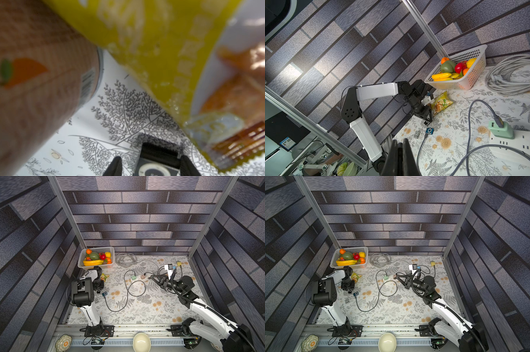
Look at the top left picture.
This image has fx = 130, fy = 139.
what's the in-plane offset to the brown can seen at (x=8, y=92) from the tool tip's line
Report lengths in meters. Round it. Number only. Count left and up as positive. 0.03, 0.07
